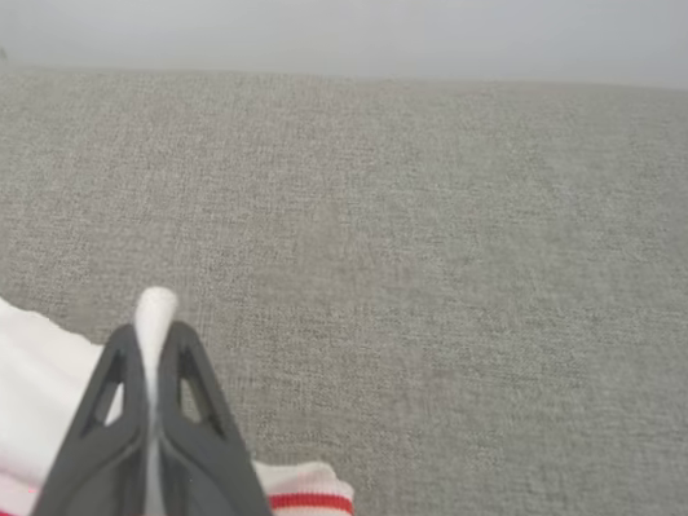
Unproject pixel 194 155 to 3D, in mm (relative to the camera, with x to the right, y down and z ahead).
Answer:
(-56, -40, 239)

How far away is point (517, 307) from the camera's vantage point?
205 mm

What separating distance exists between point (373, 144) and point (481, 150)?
0.131 feet

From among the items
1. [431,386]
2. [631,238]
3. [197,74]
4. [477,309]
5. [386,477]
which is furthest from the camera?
[197,74]

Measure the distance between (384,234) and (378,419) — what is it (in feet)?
0.230

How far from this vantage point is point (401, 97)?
28.5 centimetres

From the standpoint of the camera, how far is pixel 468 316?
0.200 meters

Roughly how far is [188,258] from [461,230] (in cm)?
9.1

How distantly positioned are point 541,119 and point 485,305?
4.36 inches

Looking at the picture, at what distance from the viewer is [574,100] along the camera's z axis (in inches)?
11.80

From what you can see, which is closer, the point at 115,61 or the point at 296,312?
the point at 296,312

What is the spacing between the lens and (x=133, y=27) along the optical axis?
43.7 cm

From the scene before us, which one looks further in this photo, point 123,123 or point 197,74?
point 197,74

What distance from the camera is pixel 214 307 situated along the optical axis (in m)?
0.187

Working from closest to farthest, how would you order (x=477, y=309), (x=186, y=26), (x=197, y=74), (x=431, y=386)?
(x=431, y=386), (x=477, y=309), (x=197, y=74), (x=186, y=26)

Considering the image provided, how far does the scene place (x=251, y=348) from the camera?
7.07 inches

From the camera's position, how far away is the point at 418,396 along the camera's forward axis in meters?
0.177

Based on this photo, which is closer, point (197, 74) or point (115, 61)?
point (197, 74)

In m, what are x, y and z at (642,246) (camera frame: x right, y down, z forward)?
(0.094, -0.003, 0.234)

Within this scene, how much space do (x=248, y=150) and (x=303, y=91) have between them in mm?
50

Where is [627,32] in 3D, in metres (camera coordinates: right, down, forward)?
(0.175, -0.142, 0.470)

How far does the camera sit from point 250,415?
164 millimetres

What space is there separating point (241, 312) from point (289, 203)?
52mm
